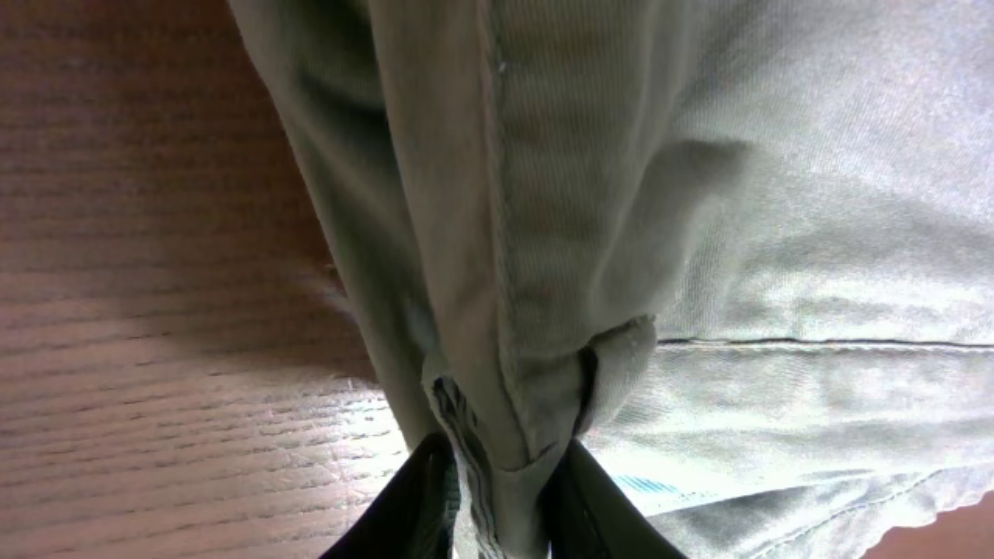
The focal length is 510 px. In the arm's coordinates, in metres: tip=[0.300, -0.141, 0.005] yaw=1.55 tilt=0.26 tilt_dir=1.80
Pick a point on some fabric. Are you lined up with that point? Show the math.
Fabric: pixel (654, 194)
Going straight down, the gripper lands at: (496, 459)
Gap right in the picture: about 0.032 m
Gap up in the picture: about 0.047 m
Picture right, in the arm's axes = (cos(yaw), sin(yaw)) = (cos(1.55), sin(1.55)) = (0.021, 1.000)
Picture up, in the arm's axes = (-sin(yaw), cos(yaw)) = (-1.000, 0.021)
Move = gap right * picture right + gap up * picture up = 0.032 * (0.021, 1.000) + 0.047 * (-1.000, 0.021) = (-0.046, 0.033) m
Target = tip + move = (0.300, -0.141) + (-0.046, 0.033) = (0.254, -0.108) m
Length of the move = sqrt((-0.046)^2 + 0.033^2) = 0.057 m
Lined up (within 0.02 m)? 0.057 >= 0.02, so no
